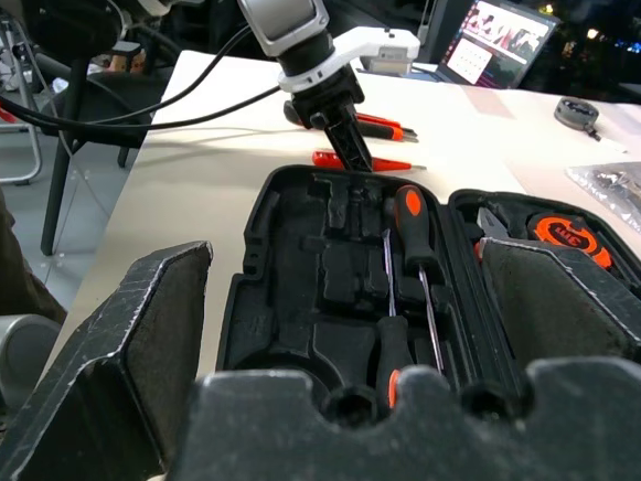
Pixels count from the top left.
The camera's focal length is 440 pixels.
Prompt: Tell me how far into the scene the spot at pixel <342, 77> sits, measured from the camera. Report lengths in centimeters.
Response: 35.7 cm

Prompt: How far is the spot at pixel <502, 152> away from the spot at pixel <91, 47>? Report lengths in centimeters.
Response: 43.7 cm

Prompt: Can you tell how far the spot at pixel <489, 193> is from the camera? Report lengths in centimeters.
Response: 37.8 cm

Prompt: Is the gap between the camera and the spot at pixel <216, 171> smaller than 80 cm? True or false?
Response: true

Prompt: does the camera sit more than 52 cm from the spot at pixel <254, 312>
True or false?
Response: false

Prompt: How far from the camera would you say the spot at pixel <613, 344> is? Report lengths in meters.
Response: 0.060 m

